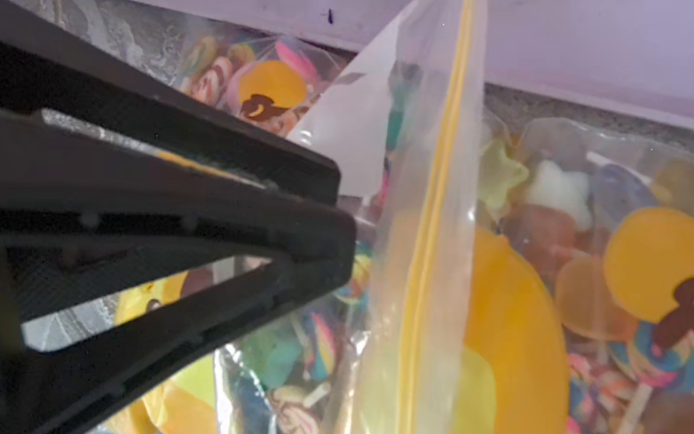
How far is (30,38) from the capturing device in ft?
0.366

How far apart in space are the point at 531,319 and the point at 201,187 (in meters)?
0.094

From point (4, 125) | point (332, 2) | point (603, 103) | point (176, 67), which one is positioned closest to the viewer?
point (4, 125)

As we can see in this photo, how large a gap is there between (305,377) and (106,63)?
114 mm

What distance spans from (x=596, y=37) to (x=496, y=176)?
0.055 m

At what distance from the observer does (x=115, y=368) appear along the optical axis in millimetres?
112

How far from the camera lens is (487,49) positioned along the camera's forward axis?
0.203m

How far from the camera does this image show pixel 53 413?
0.107 m

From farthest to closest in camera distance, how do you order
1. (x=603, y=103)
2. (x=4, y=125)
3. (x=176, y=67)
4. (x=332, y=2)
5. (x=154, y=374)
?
(x=176, y=67) → (x=332, y=2) → (x=603, y=103) → (x=154, y=374) → (x=4, y=125)

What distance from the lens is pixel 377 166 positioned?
0.517ft

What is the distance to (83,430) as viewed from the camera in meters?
0.110

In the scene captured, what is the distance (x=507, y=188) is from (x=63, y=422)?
0.125m

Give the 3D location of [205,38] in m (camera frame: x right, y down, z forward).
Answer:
(-0.064, -0.077, 0.270)

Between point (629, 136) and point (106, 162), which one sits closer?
point (106, 162)

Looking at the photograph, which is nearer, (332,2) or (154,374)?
(154,374)

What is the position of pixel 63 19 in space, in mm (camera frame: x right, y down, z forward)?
(-152, -100, 323)

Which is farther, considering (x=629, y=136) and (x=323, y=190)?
(x=629, y=136)

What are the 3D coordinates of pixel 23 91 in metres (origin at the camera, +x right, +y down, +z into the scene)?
(-0.059, -0.022, 0.112)

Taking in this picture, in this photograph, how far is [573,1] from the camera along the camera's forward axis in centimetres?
18.9

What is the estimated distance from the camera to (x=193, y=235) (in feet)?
0.329

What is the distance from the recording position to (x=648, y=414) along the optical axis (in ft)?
0.535

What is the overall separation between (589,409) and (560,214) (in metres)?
0.051

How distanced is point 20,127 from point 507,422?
0.402 ft
